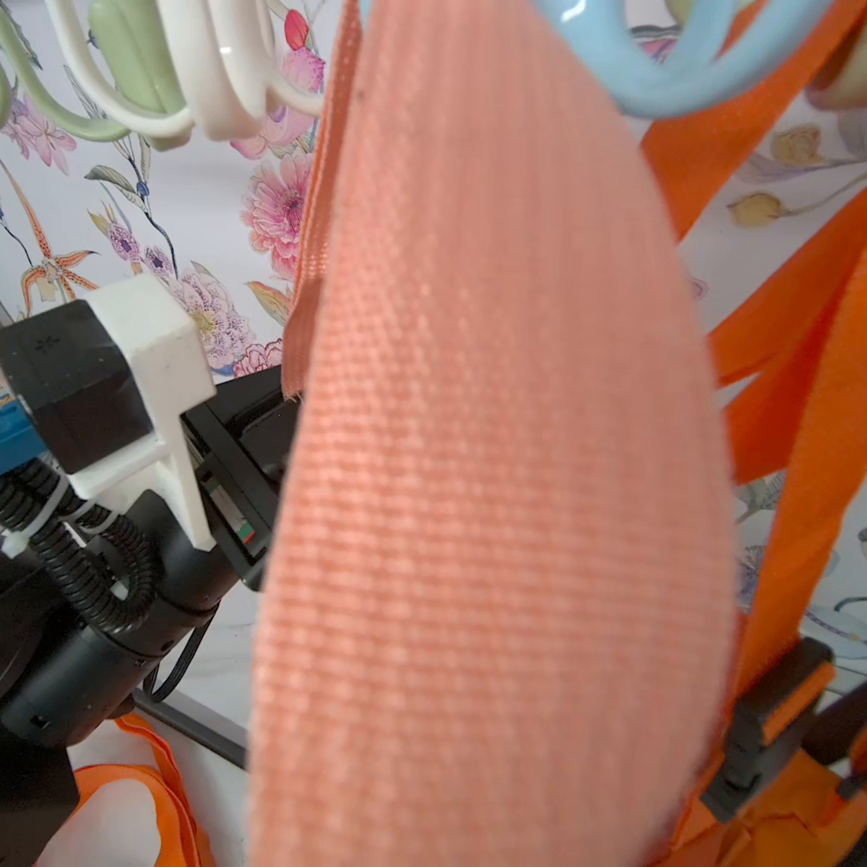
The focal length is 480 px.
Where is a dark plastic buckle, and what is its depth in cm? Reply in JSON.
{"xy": [756, 760], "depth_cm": 15.7}
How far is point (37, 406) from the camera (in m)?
0.115
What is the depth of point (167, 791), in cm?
39.2
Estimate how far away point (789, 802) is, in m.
0.209
